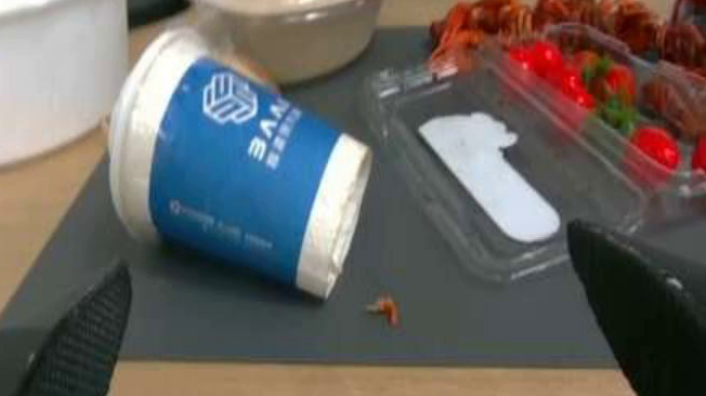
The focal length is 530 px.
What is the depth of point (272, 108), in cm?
26.6
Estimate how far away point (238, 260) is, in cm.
26.8
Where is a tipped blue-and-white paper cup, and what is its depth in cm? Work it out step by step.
Position in the image: (242, 162)
Endpoints: (111, 116), (363, 198)
Size in pixels = sqrt((363 - 111)^2 + (198 - 116)^2) = 265 px
Physical size: about 13.5 cm
Distance = focal length * physical size / size in pixels = 530 * 13.5 / 265 = 27.0 cm
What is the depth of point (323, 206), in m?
0.249
